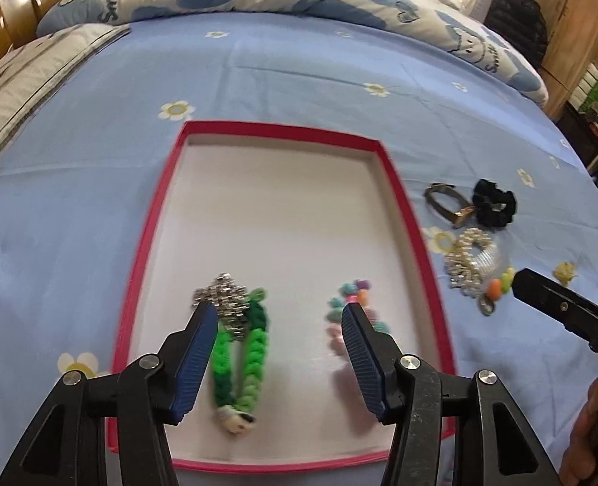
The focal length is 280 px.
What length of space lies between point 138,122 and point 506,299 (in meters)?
0.459

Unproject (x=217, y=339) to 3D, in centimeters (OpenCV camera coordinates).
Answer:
(-4.9, 5.9, 15.8)

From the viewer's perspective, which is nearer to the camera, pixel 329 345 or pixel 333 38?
pixel 329 345

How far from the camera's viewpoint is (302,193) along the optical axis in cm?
25.2

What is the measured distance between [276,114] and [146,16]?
60.0 cm

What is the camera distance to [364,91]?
0.392m

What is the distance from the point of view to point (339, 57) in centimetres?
45.9

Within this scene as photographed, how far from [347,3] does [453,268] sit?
0.768m

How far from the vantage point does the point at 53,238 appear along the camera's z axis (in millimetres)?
174

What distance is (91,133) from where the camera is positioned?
0.248 metres

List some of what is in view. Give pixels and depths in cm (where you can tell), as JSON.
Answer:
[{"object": "silver chain", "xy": [225, 296]}, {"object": "pastel bead bracelet", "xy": [336, 315]}, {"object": "red-rimmed tray", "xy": [406, 207], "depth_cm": 23.8}, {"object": "green braided bracelet", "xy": [239, 355]}]

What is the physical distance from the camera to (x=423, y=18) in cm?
60.7

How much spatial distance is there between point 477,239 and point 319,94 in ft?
0.927

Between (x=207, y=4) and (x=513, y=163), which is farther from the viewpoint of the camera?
(x=207, y=4)

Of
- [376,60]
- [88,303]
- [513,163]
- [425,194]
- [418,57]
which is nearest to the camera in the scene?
[88,303]

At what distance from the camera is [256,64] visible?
384 millimetres

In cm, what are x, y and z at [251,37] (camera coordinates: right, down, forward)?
(-8.9, -41.9, 45.2)

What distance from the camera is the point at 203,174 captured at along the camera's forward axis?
24.3 centimetres
